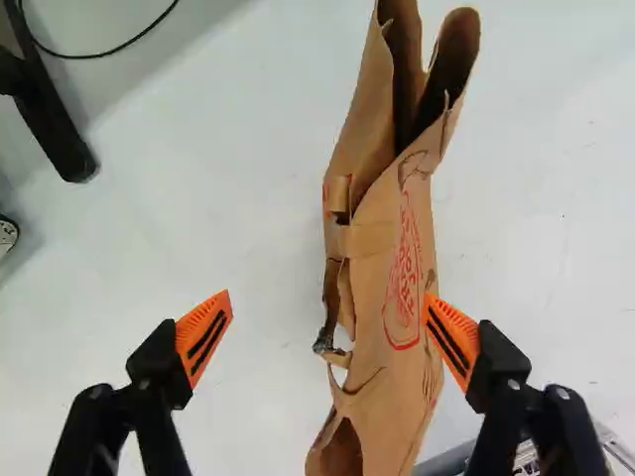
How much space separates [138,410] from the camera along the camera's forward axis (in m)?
0.094

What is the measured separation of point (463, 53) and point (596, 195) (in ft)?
1.714

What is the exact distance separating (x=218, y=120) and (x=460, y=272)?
55.3 cm

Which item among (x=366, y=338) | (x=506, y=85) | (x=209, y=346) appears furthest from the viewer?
(x=506, y=85)

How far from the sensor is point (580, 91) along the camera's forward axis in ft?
1.327

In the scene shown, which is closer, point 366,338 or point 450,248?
point 366,338

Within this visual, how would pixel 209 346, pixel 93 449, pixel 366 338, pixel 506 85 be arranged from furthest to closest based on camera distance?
pixel 506 85, pixel 366 338, pixel 209 346, pixel 93 449

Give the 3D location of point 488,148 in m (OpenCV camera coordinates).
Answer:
(0.295, -0.180, 0.427)

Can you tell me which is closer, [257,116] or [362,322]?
[362,322]

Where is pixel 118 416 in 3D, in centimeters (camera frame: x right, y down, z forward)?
(-9.3, 7.5, 10.2)

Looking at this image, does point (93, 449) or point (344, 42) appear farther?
point (344, 42)

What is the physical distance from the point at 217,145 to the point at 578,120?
67.2 cm

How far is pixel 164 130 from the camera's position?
0.468m

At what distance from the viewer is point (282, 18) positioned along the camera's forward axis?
1.414 ft

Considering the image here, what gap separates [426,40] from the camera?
41.6 centimetres

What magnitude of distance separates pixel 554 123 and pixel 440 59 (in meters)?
0.468

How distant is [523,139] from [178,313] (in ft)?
2.492

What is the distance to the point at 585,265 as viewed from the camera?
433 mm

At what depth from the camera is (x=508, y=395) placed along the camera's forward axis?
9.9cm

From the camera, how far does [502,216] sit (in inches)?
17.19

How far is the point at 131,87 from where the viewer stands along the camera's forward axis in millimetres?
465

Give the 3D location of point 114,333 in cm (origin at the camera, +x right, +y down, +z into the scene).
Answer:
(-47.7, 19.6, 52.3)

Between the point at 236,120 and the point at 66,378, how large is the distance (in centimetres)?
73.1
